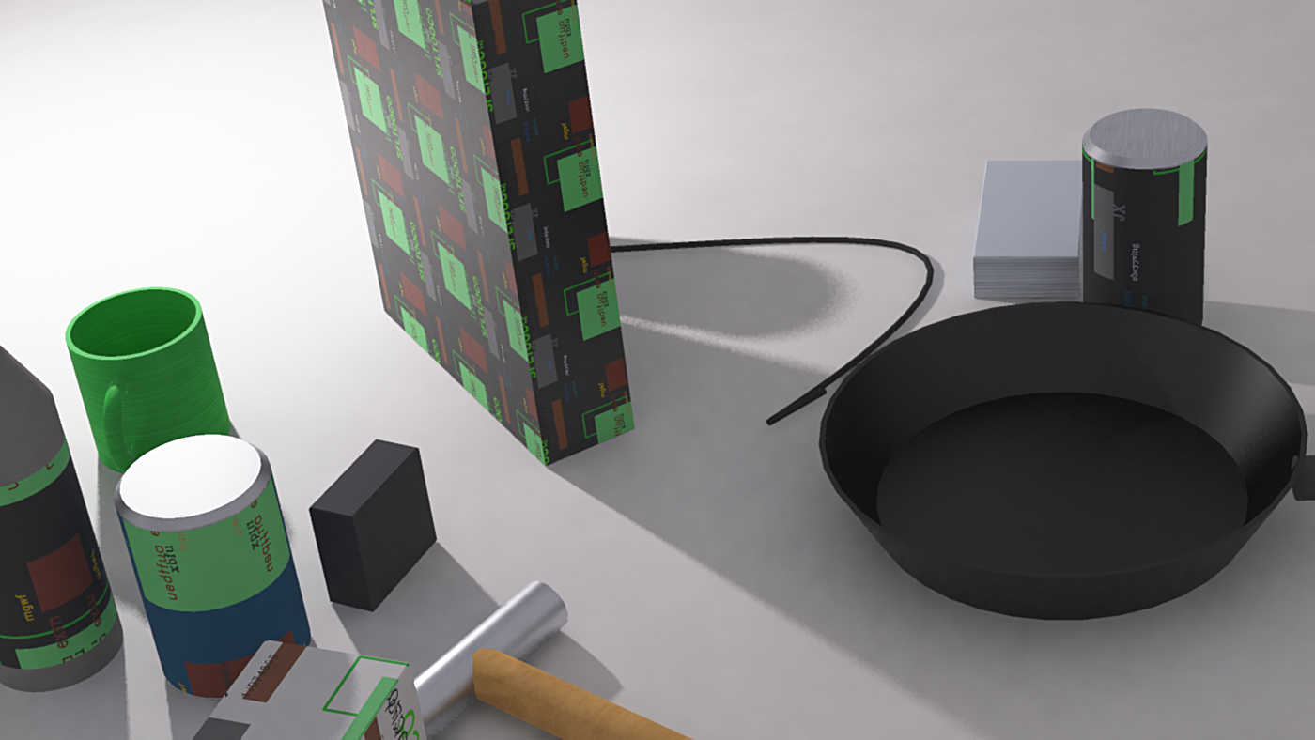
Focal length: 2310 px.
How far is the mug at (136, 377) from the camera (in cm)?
123.9
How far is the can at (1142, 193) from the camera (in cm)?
125.4
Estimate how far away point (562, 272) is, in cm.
120.1
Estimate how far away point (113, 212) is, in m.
1.556
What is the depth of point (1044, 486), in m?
1.183
